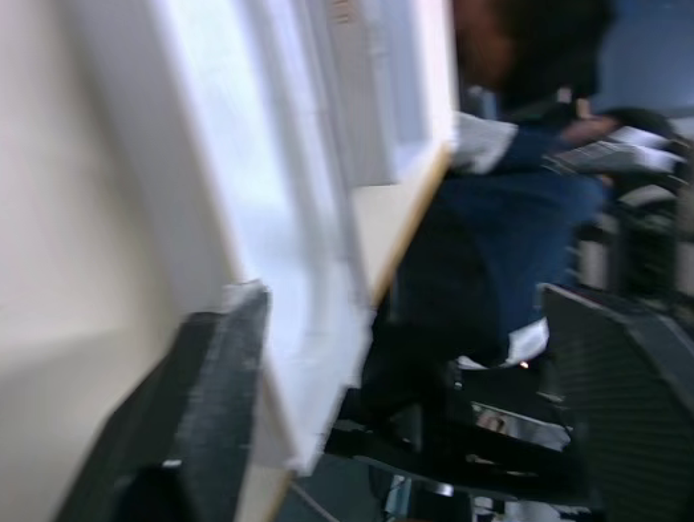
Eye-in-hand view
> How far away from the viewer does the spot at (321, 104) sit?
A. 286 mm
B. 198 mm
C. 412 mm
B
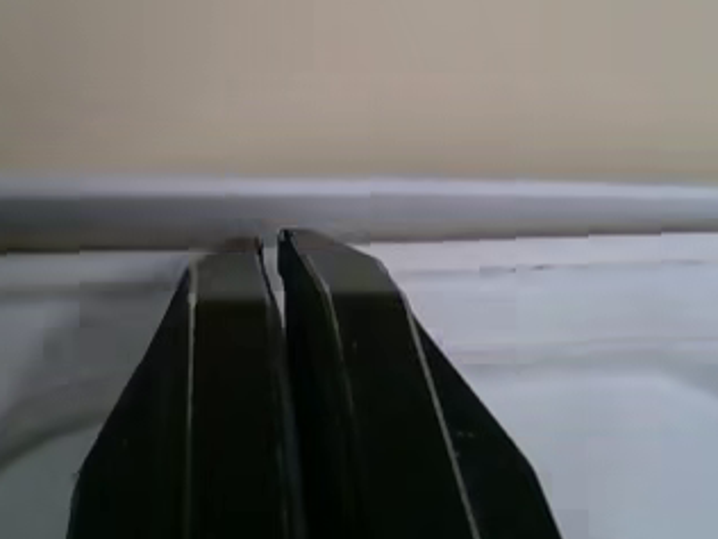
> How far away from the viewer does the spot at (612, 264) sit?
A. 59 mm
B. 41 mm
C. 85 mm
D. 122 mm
D
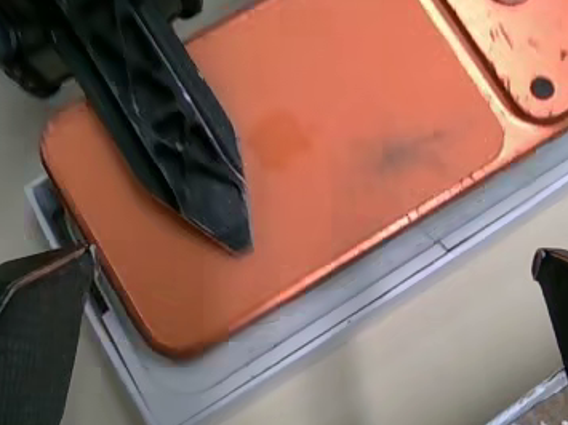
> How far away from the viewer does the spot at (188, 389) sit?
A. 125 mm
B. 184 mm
B
